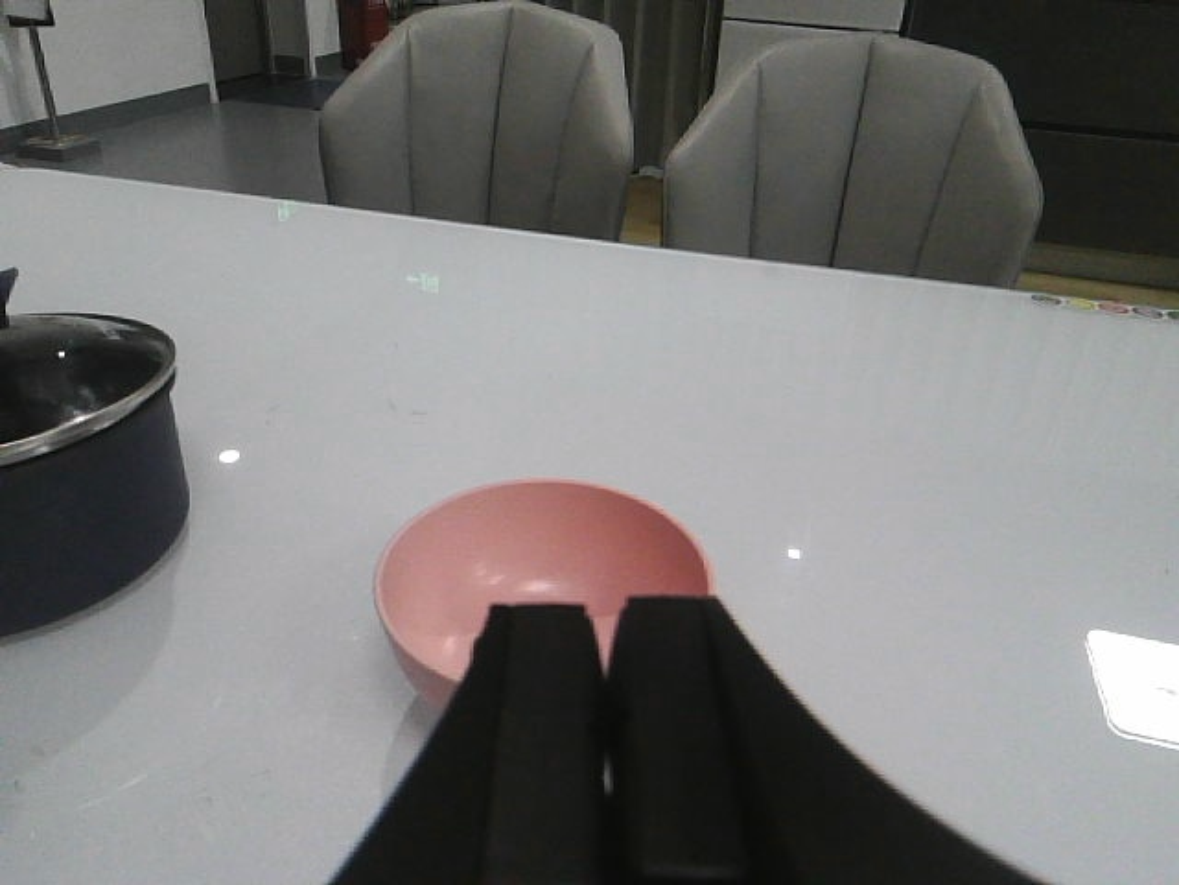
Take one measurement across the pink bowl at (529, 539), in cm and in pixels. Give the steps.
Actual size ~ 13.0 cm
Edges: (382, 618), (686, 534)
Size in the image = sqrt((686 - 382)**2 + (618 - 534)**2) = 315 px
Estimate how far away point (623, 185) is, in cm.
127.1
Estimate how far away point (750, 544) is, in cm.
48.1
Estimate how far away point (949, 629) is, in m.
0.43
